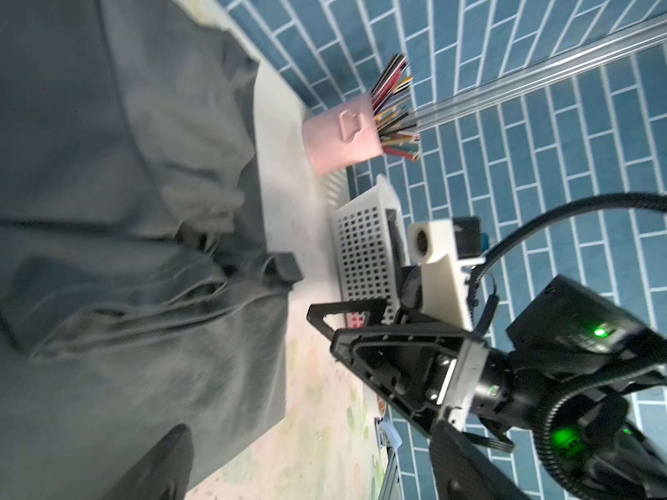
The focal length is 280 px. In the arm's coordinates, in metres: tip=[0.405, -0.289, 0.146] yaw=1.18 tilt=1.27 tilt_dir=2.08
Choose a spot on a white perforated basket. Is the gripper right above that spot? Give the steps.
White perforated basket: at (365, 261)
Going straight down, the gripper lands at: (87, 421)
Gap right in the image: about 0.344 m
Gap up in the image: about 0.207 m
Image right, in the arm's axes = (cos(yaw), sin(yaw)) = (cos(1.18), sin(1.18)) = (0.381, 0.925)
Image up, in the arm's axes = (-sin(yaw), cos(yaw)) = (-0.925, 0.381)
Move = gap right * image right + gap up * image up = 0.344 * (0.381, 0.925) + 0.207 * (-0.925, 0.381) = (-0.060, 0.397) m
New position = tip + move = (0.405, -0.289) + (-0.060, 0.397) = (0.345, 0.108) m
Length of the move = sqrt((-0.060)^2 + 0.397^2) = 0.402 m
Lined up (within 0.02 m)? 0.402 >= 0.02, so no
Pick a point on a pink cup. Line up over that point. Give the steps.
Pink cup: at (340, 134)
Going straight down, the gripper lands at: (87, 421)
Gap right in the image: about 0.234 m
Gap up in the image: about 0.374 m
Image right, in the arm's axes = (cos(yaw), sin(yaw)) = (cos(1.18), sin(1.18)) = (0.381, 0.925)
Image up, in the arm's axes = (-sin(yaw), cos(yaw)) = (-0.925, 0.381)
Move = gap right * image right + gap up * image up = 0.234 * (0.381, 0.925) + 0.374 * (-0.925, 0.381) = (-0.257, 0.359) m
New position = tip + move = (0.405, -0.289) + (-0.257, 0.359) = (0.148, 0.070) m
Length of the move = sqrt((-0.257)^2 + 0.359^2) = 0.442 m
Lined up before the move (within 0.02 m)? 0.442 >= 0.02, so no
